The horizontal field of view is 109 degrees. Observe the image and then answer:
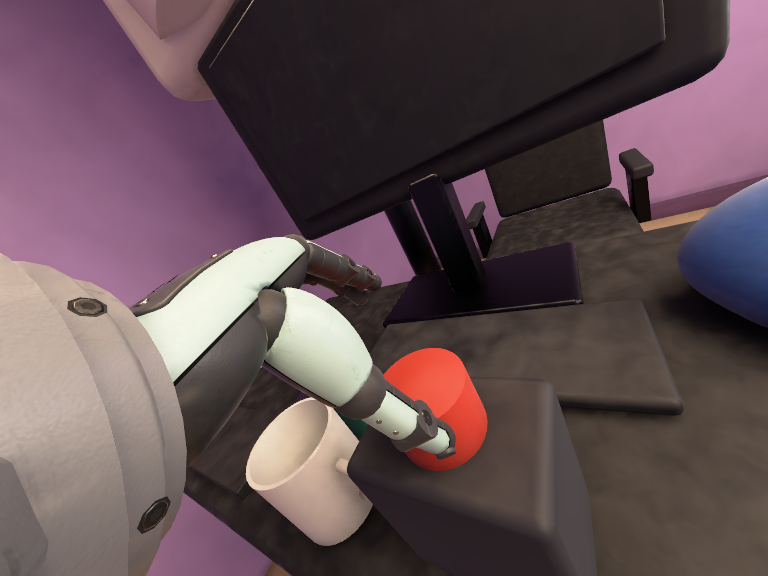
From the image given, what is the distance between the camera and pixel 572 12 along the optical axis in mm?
285

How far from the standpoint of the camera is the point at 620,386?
0.269m

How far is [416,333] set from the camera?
0.503 m

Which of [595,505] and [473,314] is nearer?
[595,505]

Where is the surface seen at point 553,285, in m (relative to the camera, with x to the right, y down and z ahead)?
(0.268, -0.004, 0.439)

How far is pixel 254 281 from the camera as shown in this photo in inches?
2.95

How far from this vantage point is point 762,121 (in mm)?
1383

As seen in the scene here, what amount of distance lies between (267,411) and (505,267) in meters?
0.552

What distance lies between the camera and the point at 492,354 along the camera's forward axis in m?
0.378

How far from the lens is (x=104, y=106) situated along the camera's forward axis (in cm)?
89.4

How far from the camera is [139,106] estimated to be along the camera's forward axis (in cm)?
96.9

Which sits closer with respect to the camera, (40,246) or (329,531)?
(329,531)

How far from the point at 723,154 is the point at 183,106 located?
2648mm

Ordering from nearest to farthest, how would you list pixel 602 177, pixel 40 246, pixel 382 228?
pixel 40 246, pixel 602 177, pixel 382 228

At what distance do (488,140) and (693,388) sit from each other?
0.355 meters

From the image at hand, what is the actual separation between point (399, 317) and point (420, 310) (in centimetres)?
4.7

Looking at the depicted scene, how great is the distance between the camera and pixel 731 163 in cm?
150.5

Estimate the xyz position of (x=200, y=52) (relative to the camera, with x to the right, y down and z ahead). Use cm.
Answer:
(-33.0, -42.3, 49.9)

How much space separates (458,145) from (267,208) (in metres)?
1.126

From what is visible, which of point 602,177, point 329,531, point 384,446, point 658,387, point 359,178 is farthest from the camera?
point 602,177

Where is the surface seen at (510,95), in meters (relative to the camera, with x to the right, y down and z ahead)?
(0.156, -0.238, 0.343)

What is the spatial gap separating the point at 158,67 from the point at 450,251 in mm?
666

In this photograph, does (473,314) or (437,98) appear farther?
(473,314)
